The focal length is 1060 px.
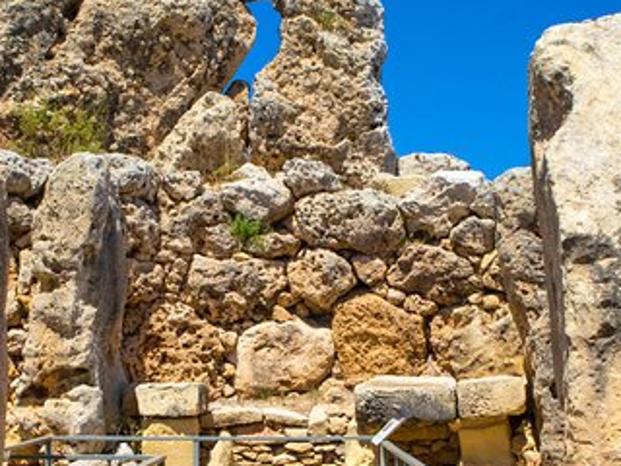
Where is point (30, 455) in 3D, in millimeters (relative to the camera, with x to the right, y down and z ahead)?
(-2069, 1637, 7674)

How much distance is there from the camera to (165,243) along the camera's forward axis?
967 cm

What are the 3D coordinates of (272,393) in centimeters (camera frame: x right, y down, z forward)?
(-35, 146, 959)

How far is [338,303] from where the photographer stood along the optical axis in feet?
32.0

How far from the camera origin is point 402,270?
9.69 metres

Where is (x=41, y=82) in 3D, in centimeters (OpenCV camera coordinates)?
(-262, -146, 1035)

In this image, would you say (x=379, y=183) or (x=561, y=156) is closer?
(x=561, y=156)

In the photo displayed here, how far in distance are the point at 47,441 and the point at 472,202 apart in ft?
15.2

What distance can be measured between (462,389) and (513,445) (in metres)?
0.65

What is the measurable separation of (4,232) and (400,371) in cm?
534

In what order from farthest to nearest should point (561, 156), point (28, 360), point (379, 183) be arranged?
point (379, 183) → point (28, 360) → point (561, 156)

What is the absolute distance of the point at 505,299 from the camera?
31.2 feet

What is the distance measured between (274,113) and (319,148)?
0.55 m

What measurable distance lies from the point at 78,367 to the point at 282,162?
3.18 metres

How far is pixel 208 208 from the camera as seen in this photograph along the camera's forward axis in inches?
384

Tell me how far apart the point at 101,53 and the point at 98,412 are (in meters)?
3.87

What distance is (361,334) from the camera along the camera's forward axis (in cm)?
968

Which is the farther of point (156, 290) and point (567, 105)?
point (156, 290)

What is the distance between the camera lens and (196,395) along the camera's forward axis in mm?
8795

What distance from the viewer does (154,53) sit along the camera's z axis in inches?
412

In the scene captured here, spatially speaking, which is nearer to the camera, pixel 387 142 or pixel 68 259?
pixel 68 259

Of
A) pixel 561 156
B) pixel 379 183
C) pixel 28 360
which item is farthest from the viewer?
pixel 379 183

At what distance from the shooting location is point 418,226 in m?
9.74
